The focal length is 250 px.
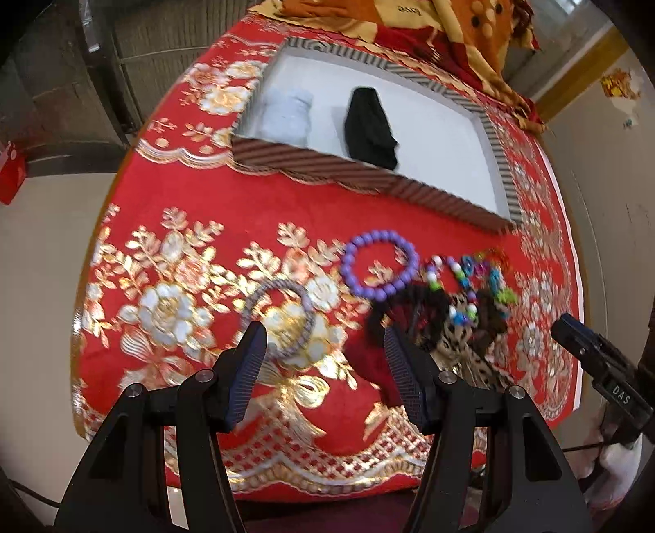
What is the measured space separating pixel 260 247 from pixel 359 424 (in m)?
0.164

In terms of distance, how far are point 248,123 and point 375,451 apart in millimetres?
316

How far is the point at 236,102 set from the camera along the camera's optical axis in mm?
227

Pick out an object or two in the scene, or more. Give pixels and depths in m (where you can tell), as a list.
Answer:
- pale blue scrunchie (289,117): 0.189 m
- shallow striped tray (369,181): 0.214 m
- grey ring bracelet (283,318)
- red bag (10,172)
- purple bead bracelet (381,263)

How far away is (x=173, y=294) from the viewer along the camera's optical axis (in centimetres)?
16.9

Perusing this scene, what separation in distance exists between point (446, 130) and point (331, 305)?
0.298 meters

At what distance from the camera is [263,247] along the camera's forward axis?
0.195 meters

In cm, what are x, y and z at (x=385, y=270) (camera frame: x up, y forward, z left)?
(-0.2, 21.3, -5.2)

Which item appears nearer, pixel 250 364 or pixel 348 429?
pixel 250 364

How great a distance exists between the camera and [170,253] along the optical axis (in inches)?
6.91

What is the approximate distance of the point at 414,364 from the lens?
8.5cm

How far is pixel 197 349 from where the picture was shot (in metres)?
0.164

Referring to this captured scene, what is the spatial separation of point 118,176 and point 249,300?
0.176m

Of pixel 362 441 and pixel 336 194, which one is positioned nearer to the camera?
pixel 362 441

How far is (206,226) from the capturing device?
188 mm

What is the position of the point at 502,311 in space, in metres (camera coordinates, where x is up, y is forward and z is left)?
(-0.045, 0.212, -0.184)

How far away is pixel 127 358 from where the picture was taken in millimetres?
145

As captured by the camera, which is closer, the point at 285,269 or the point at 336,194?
the point at 285,269
